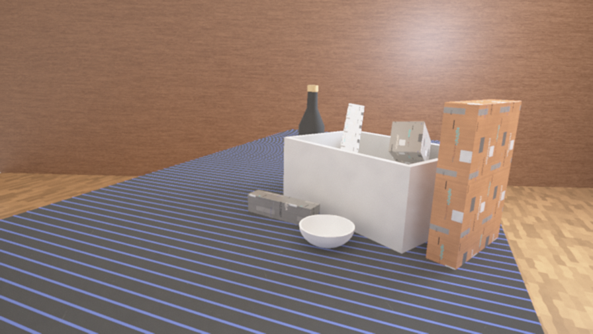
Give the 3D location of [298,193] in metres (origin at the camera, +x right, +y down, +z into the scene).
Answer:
(0.006, 0.069, 0.898)

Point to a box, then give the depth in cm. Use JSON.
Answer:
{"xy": [352, 128], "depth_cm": 88.7}

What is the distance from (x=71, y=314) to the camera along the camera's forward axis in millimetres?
480

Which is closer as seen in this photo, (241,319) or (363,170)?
(241,319)

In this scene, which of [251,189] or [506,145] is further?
[251,189]

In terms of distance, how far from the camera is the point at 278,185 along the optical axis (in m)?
1.072

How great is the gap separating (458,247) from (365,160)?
23.0 centimetres

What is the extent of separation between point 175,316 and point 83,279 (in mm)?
195

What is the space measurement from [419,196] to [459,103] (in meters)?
0.190

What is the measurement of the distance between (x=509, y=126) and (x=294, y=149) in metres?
0.465

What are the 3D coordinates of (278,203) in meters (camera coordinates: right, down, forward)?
(-0.040, 0.084, 0.804)

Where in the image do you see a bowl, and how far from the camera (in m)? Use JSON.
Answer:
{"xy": [326, 228], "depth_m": 0.742}

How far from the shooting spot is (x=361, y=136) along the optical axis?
103.1 cm

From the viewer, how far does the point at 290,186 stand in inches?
36.24

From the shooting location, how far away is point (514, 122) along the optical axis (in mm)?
670

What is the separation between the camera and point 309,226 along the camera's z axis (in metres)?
0.733

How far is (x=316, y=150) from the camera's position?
822 millimetres

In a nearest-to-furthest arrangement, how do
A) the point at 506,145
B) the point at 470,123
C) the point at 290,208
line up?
the point at 470,123 → the point at 506,145 → the point at 290,208

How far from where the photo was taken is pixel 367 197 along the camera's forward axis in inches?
28.19
